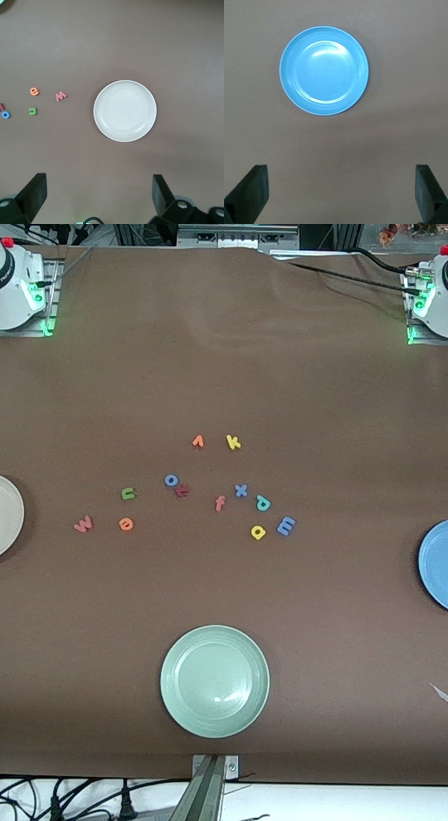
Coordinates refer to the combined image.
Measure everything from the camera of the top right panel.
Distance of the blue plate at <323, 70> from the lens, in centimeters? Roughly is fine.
57 centimeters
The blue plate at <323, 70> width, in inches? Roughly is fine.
8 inches
